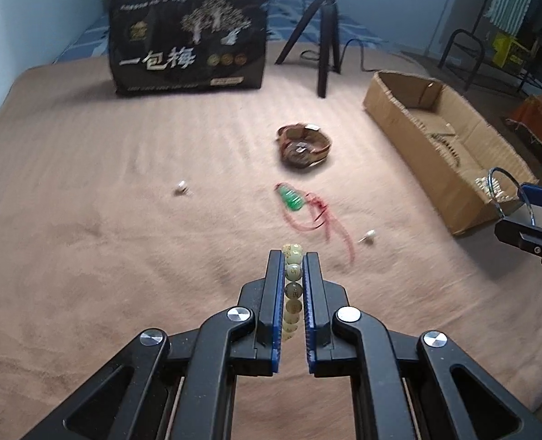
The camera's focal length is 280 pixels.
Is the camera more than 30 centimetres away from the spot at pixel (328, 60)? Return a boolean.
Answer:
true
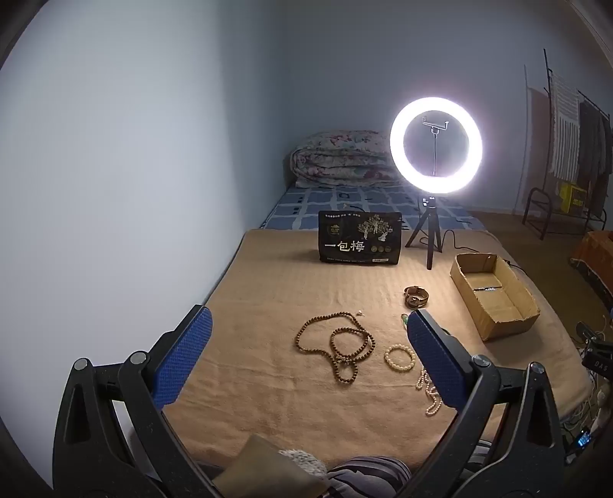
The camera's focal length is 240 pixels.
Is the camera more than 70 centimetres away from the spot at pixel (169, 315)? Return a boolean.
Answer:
false
